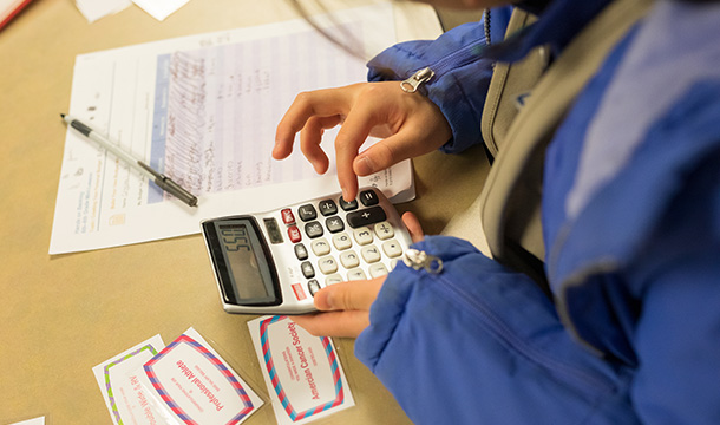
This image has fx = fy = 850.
**What is the distance between the white calculator at (x=302, y=252) and the black pen at (x=133, y=162), measured point to point? Answer in a sentence.**
As the crow flies, the white calculator at (x=302, y=252) to the black pen at (x=133, y=162) is 0.180 meters.

**How long is the white calculator at (x=302, y=252), as best you can tell? Answer in a sentence.**
Measured end to end, the white calculator at (x=302, y=252) is approximately 0.139 meters.

